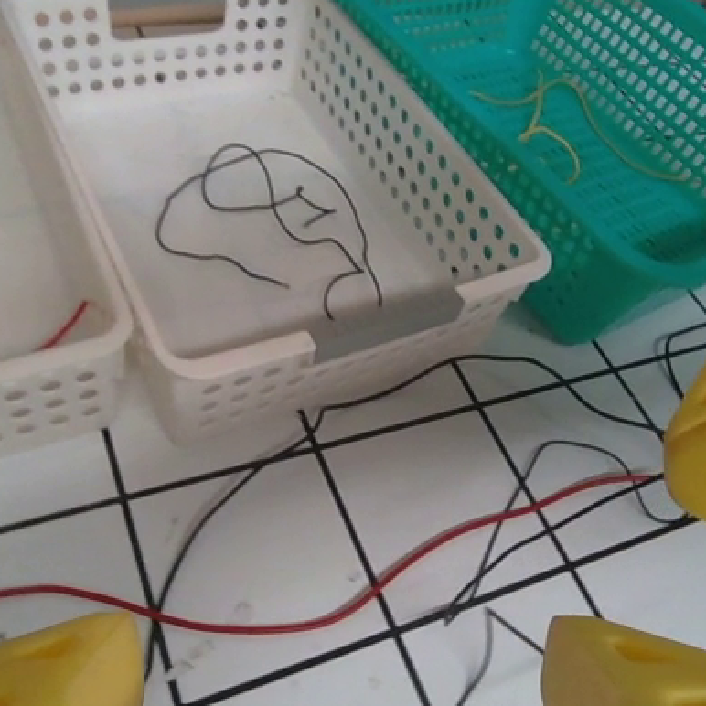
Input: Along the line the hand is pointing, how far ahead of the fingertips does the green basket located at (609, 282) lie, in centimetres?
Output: About 28.9 centimetres.
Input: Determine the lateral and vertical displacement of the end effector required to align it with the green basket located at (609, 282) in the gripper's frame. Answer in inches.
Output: It's 5.5 inches right and 1.8 inches down.
